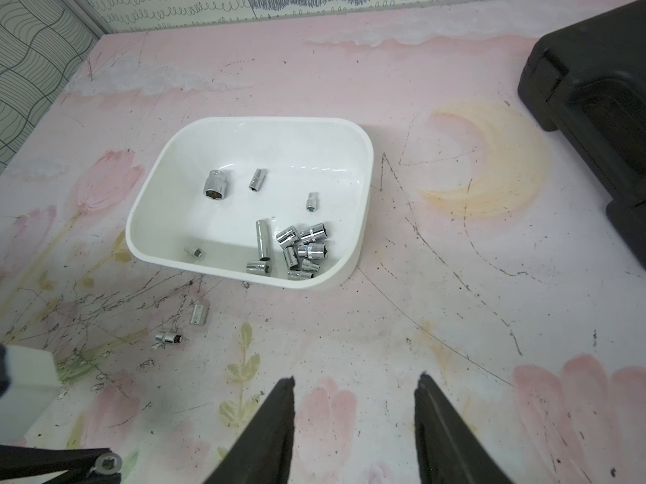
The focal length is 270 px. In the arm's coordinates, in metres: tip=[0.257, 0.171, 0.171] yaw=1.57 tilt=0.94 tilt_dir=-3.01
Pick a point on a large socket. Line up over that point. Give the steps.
Large socket: at (216, 186)
Where the gripper would land: (385, 388)
Error right in the image ≈ -0.195 m
Error up in the image ≈ 0.205 m
Image right, in the arm's axes = (cos(yaw), sin(yaw)) = (cos(1.57), sin(1.57)) = (0.001, 1.000)
Image up, in the arm's axes = (-sin(yaw), cos(yaw)) = (-1.000, 0.001)
Move = error right × image right + error up × image up = -0.195 × (0.001, 1.000) + 0.205 × (-1.000, 0.001) = (-0.205, -0.195) m
Target = tip + move = (0.257, 0.171) + (-0.205, -0.195) = (0.052, -0.024) m
Distance to move = √((-0.205)² + (-0.195)²) = 0.283 m
Lined up to begin with (within 0.02 m)? 0.283 ≥ 0.02, so no
